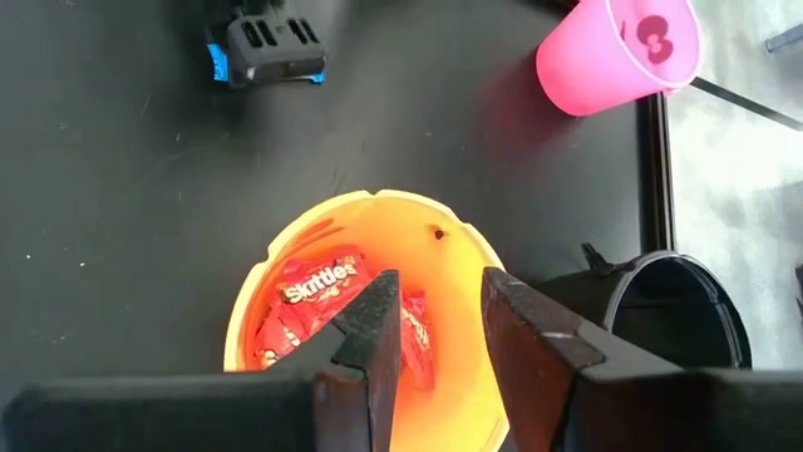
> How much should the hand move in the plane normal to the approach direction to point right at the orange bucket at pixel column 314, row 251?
7.0 cm to the left, then 6.1 cm down
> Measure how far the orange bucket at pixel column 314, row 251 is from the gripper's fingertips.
about 18.6 cm
